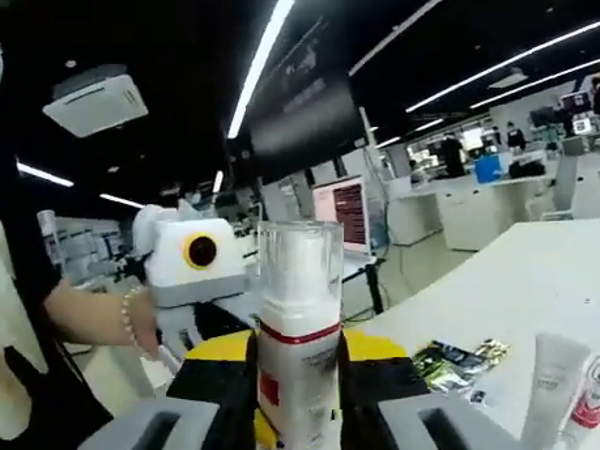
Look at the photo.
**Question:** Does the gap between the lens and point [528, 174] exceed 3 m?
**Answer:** No.

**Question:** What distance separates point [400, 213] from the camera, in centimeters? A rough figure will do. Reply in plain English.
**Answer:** The camera is separated from point [400, 213] by 367 cm.

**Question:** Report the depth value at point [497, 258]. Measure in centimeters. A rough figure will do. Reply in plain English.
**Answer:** Seen from the camera, point [497, 258] lies at a depth of 74 cm.

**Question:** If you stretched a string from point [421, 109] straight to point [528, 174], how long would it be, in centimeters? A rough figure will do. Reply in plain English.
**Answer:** The real-world distance between point [421, 109] and point [528, 174] is approximately 365 cm.

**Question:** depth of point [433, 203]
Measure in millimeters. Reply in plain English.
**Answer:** Point [433, 203] appears at a camera distance of 3644 mm.

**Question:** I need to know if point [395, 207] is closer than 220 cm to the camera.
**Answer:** No.

